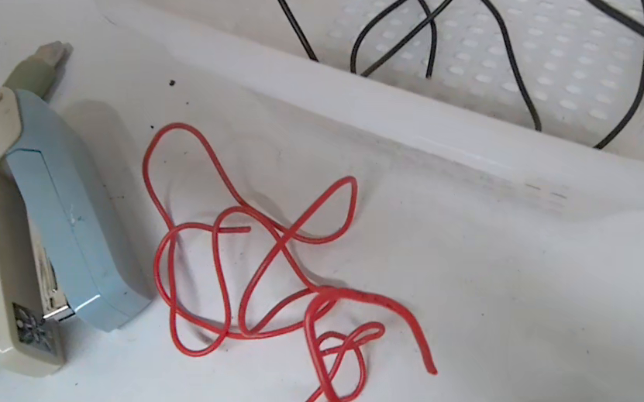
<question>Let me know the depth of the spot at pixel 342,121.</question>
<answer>Around 178 millimeters.</answer>
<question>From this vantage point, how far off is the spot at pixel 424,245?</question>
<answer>Around 257 millimeters.</answer>
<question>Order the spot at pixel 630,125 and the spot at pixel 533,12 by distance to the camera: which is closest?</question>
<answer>The spot at pixel 630,125.</answer>
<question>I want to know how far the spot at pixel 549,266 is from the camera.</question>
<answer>Around 236 millimeters.</answer>
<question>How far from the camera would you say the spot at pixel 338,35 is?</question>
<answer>Around 325 millimeters.</answer>
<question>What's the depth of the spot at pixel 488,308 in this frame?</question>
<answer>Around 235 millimeters.</answer>
